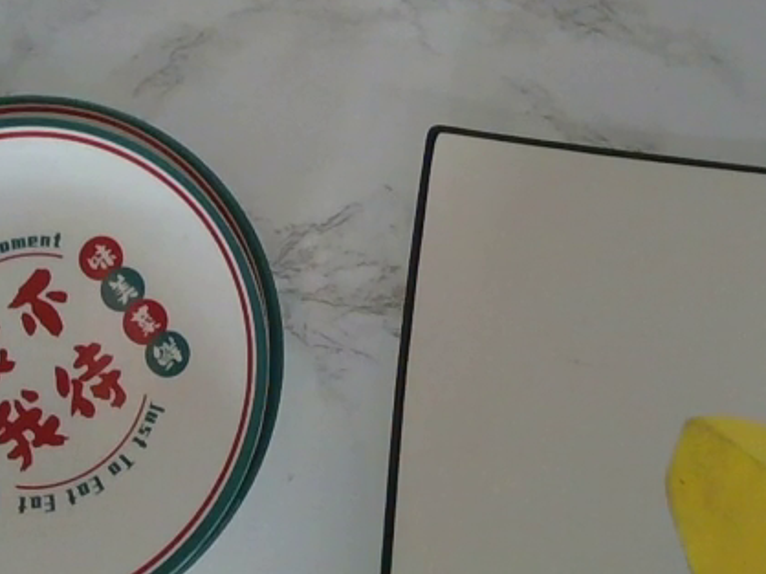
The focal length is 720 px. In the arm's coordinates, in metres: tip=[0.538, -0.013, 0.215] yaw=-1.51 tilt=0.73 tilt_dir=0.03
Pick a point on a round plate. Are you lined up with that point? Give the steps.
Round plate: at (32, 266)
Spot straight below the gripper: (296, 405)
Gap right in the picture ~ -0.100 m
Gap up in the picture ~ 0.050 m
Picture right, in the arm's axes = (cos(yaw), sin(yaw)) = (cos(-1.51), sin(-1.51)) = (0.061, -0.998)
Picture up, in the arm's axes = (-sin(yaw), cos(yaw)) = (0.998, 0.061)
Move = gap right * picture right + gap up * picture up = -0.100 * (0.061, -0.998) + 0.050 * (0.998, 0.061) = (0.044, 0.103) m
Goal = tip + move = (0.538, -0.013) + (0.044, 0.103) = (0.582, 0.090) m
Distance to move = sqrt(0.044**2 + 0.103**2) = 0.112 m
Lined up (within 0.02 m)? 0.112 >= 0.02, so no
